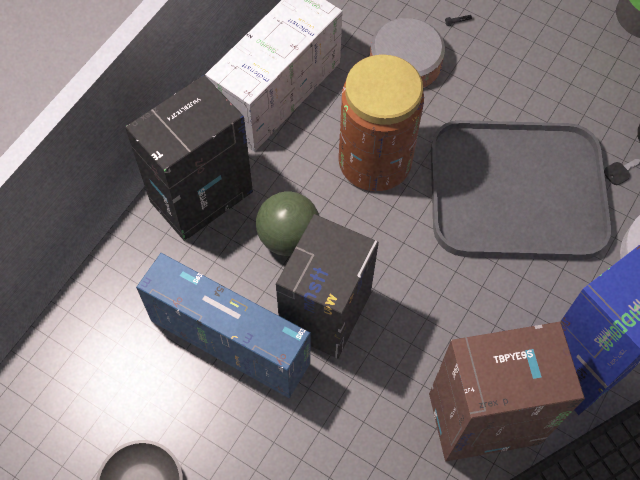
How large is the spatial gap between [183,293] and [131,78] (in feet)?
0.74

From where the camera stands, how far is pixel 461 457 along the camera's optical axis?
864mm

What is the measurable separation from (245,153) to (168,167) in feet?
0.35

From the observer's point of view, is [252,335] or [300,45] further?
[300,45]

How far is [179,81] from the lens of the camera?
3.282 ft

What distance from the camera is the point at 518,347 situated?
2.470 ft

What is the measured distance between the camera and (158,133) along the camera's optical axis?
85.1cm

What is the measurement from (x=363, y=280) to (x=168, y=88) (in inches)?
12.61

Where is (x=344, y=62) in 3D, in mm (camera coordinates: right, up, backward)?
(29, 209, -1073)

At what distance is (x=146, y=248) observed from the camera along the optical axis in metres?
0.96

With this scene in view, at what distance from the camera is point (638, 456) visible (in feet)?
2.81

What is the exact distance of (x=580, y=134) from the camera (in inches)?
40.44

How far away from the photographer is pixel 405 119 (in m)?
0.88

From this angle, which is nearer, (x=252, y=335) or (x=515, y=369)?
(x=515, y=369)

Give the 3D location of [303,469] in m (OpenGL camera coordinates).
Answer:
(-0.016, -0.218, -0.865)

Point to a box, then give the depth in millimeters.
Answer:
(279, 64), 955 millimeters

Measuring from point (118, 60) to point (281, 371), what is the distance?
0.33 meters

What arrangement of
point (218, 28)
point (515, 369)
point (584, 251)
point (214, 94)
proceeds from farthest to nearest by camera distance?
point (218, 28)
point (584, 251)
point (214, 94)
point (515, 369)
